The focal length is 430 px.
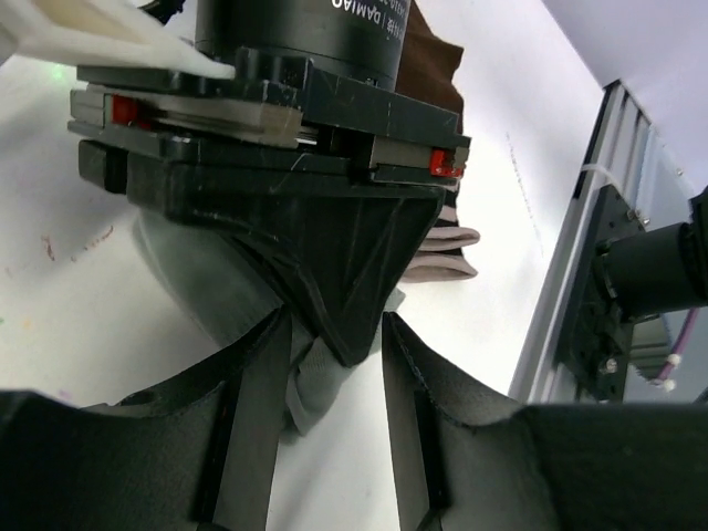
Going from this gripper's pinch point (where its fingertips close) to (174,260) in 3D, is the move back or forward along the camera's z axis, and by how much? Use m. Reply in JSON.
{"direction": "forward", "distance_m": 0.020}

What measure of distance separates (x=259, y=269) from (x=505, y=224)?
210 mm

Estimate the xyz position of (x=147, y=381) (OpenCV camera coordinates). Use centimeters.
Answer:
(-7.5, 4.1, 15.7)

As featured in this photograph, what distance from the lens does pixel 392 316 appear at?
137 millimetres

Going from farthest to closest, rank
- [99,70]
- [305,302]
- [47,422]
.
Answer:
[305,302]
[99,70]
[47,422]

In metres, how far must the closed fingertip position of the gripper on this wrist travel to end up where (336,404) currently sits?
0.064

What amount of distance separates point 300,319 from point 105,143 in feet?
0.298

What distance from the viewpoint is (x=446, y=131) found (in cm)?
12.3

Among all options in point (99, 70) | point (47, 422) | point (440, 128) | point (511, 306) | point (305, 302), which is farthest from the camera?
point (511, 306)

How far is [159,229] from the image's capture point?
170 millimetres

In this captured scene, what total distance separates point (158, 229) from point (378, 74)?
10.9 centimetres

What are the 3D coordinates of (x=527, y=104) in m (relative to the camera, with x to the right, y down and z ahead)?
(0.151, -0.141, 0.370)

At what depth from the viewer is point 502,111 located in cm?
34.4

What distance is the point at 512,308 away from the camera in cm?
28.6

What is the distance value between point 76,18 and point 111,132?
3.1cm

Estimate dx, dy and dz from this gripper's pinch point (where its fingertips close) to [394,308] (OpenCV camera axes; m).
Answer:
(0.027, 0.003, 0.072)

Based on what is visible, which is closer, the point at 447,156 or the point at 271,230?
the point at 271,230

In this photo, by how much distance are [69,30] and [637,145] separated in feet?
1.843

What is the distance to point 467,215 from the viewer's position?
0.284 m

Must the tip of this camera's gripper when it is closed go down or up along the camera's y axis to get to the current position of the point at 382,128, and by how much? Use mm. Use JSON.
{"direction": "up", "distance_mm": 51}

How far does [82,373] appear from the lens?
14.7 cm

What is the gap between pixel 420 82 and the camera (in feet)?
0.867

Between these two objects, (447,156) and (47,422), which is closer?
(47,422)

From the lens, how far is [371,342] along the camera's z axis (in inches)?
6.62

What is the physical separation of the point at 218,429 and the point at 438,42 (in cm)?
28.3

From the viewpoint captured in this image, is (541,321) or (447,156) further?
(541,321)

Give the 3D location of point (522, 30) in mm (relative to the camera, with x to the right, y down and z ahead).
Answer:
(161, -224, 404)
